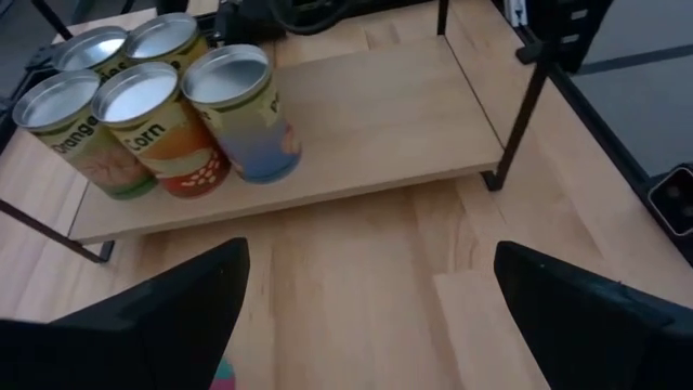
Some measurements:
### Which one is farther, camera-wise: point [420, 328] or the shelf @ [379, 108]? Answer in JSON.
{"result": "shelf @ [379, 108]"}

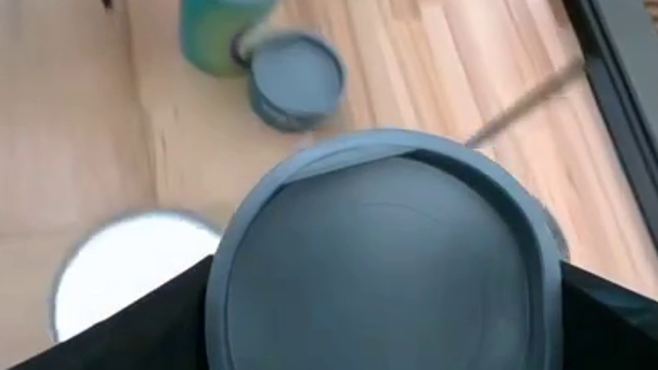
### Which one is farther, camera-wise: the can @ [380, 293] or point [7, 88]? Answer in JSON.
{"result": "point [7, 88]"}

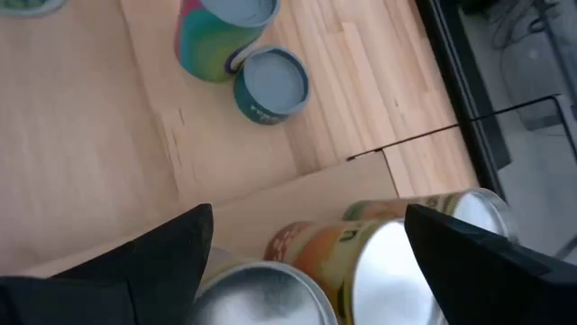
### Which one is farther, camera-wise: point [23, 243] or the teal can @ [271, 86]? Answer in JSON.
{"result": "teal can @ [271, 86]"}

